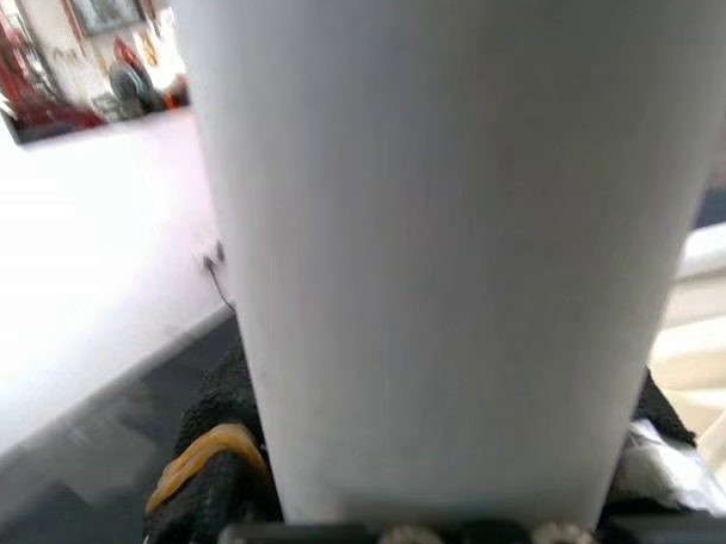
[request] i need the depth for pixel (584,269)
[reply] about 4.8 centimeters
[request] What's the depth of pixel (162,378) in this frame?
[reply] about 45.7 centimeters
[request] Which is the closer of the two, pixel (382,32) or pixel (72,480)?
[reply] pixel (382,32)
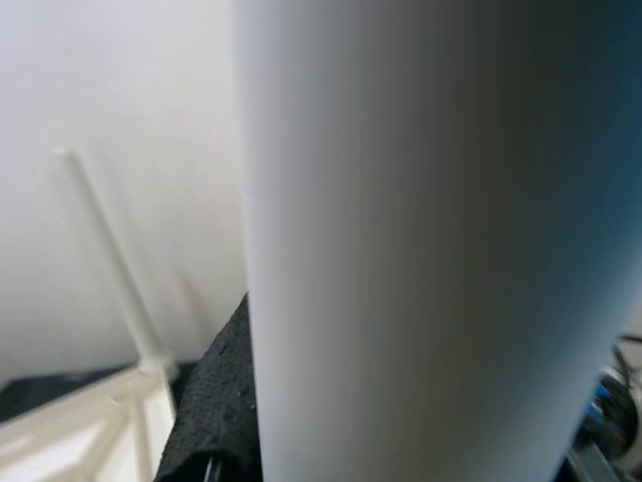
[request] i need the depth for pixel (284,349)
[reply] about 6.2 centimeters
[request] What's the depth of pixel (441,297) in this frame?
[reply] about 5.3 centimeters
